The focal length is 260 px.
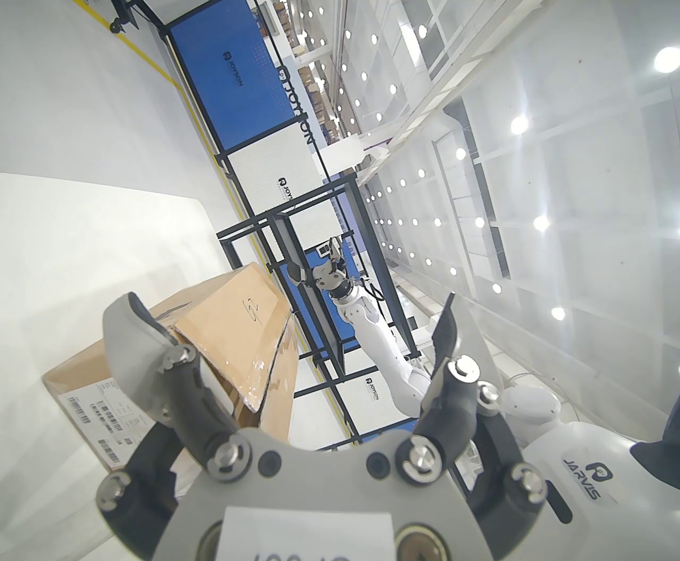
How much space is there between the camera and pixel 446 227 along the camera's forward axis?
5.86 meters

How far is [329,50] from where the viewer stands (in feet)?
15.88

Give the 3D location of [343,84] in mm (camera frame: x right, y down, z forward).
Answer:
(412, -4345, 5338)

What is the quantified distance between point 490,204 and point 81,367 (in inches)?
231.44

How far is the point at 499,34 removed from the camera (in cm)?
317.2

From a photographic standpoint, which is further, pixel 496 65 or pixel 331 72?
pixel 331 72

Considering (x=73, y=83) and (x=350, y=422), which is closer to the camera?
(x=73, y=83)

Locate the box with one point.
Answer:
(234, 330)

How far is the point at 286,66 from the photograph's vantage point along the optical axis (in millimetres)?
2672

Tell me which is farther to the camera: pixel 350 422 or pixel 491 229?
pixel 491 229

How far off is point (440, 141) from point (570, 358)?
15.658 feet

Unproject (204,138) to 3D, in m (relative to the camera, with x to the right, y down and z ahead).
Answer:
(-1.330, -1.624, 2.744)

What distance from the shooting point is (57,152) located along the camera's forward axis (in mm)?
1000

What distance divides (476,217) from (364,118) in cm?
324.0

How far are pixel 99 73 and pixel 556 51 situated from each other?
499.4 cm

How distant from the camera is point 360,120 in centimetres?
556.0

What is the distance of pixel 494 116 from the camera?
399.7 cm

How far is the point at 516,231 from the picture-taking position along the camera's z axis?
4.47 metres
